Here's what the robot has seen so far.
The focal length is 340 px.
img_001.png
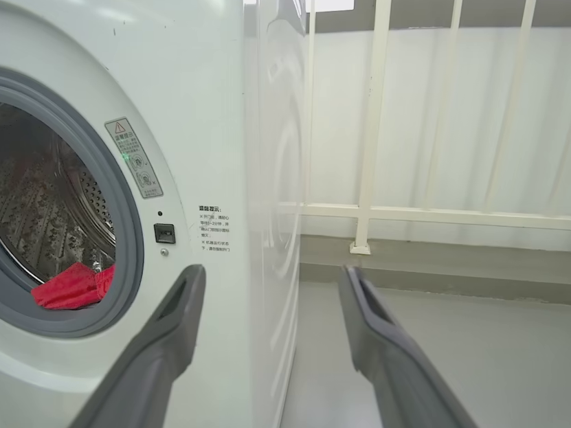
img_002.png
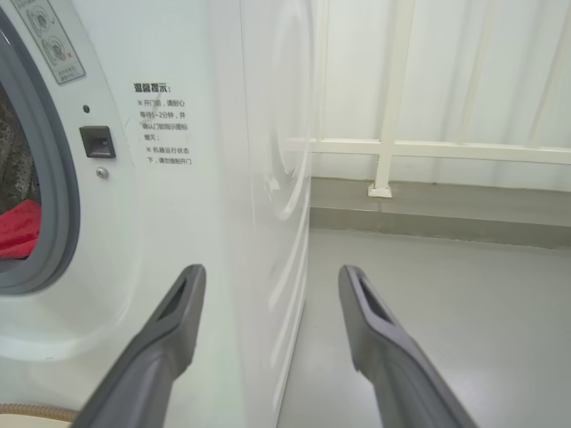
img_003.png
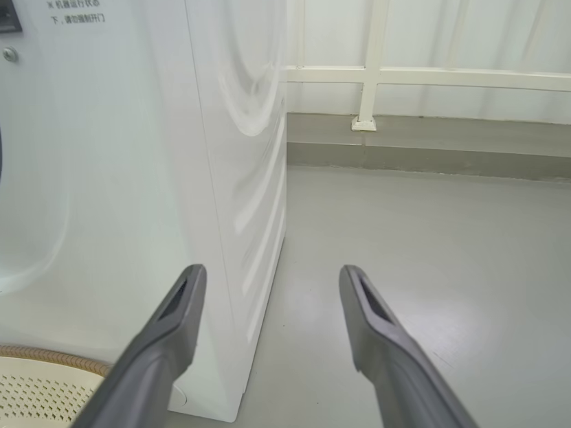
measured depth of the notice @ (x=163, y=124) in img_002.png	18.2 cm.
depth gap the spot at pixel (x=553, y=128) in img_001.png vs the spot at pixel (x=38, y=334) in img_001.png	61.1 cm.
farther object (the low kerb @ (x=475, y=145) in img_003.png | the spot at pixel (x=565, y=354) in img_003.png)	The low kerb @ (x=475, y=145) in img_003.png.
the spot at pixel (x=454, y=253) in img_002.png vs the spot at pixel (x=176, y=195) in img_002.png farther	The spot at pixel (x=454, y=253) in img_002.png.
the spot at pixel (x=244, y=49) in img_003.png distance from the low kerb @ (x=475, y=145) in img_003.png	82.0 cm.
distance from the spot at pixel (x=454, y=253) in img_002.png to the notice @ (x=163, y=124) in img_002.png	89.2 cm.
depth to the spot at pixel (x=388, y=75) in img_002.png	94.4 cm.
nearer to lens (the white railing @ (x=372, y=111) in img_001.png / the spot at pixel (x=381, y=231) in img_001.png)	The white railing @ (x=372, y=111) in img_001.png.
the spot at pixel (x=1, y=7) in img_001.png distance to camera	27.3 cm.
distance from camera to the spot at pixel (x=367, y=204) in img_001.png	111.9 cm.
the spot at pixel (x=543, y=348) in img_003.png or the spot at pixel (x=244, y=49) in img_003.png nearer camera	The spot at pixel (x=244, y=49) in img_003.png.
